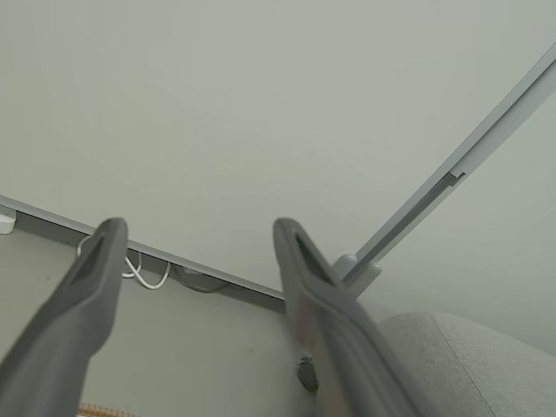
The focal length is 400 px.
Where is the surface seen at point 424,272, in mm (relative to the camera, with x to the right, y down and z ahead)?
(342, 151, 995)

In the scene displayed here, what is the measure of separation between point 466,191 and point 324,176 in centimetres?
31.5

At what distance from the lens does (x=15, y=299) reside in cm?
58.7

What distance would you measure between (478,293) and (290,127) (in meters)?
0.72

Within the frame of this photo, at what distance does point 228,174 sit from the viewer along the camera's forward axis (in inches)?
28.10

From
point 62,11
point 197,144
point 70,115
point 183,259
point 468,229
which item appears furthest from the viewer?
point 468,229

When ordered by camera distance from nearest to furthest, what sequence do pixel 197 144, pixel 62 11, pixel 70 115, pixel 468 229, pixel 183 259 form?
pixel 62 11
pixel 70 115
pixel 197 144
pixel 183 259
pixel 468 229

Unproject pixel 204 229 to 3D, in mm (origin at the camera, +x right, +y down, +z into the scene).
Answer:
(-145, 44, 776)

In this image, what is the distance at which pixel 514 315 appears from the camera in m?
1.18

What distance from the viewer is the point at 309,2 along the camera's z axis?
0.58m

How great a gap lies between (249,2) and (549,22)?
494 mm

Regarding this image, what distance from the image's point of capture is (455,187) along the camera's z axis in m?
0.86

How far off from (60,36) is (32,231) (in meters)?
0.39

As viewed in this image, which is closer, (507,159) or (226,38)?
(226,38)

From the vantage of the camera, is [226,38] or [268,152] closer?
[226,38]

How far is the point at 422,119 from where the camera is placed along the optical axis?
74.1cm

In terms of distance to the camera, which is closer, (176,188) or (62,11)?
(62,11)

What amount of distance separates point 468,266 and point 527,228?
150 millimetres

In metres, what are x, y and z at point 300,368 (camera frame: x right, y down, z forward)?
(0.047, 0.345, 0.867)

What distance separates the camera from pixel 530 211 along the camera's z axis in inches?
37.19

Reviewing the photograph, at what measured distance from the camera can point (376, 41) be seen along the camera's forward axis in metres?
0.64

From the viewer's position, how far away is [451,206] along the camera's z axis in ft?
2.91

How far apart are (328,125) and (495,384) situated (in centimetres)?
44.7
